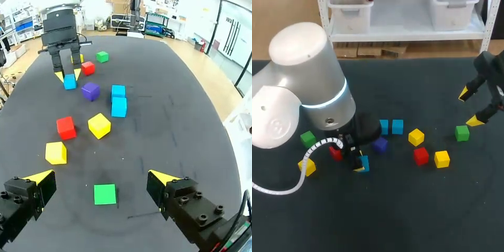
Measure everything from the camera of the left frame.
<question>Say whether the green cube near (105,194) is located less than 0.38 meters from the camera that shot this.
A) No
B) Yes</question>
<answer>B</answer>
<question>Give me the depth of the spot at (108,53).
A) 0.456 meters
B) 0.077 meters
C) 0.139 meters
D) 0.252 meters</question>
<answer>A</answer>
